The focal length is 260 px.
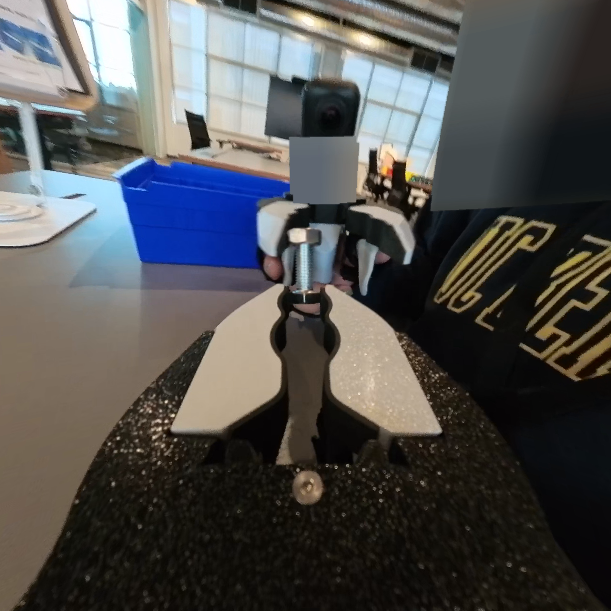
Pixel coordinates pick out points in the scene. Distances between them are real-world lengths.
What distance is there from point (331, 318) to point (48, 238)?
433 millimetres

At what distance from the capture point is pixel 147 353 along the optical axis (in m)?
0.22

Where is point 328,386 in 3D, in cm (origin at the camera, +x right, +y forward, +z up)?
(0.6, 7.4, -2.3)

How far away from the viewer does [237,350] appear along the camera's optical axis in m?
0.09

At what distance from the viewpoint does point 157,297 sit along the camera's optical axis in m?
0.29

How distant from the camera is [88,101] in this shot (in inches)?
16.08

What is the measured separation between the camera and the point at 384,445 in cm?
6.3

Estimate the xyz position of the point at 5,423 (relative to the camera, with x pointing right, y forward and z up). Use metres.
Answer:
(-0.175, 0.151, -0.069)

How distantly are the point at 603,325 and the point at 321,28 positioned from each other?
6242 millimetres

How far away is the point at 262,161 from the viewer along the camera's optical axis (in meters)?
2.44

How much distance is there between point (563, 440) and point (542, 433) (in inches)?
0.40

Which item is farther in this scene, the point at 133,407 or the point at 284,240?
the point at 284,240

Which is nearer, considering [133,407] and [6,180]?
[133,407]

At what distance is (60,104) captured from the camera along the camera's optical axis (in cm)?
37.8

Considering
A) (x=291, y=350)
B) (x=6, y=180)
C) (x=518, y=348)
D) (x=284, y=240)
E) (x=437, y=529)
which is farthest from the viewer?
(x=6, y=180)

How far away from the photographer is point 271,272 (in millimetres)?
178

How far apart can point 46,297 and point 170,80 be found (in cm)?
654.8

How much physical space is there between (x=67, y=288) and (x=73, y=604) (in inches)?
12.62

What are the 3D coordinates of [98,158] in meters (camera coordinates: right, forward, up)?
(-3.211, 4.017, 2.264)

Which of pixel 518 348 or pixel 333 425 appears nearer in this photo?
pixel 333 425

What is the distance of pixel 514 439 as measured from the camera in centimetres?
16.4

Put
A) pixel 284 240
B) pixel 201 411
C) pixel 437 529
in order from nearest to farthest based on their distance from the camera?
pixel 437 529 < pixel 201 411 < pixel 284 240

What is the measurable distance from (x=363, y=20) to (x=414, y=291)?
5.51 meters
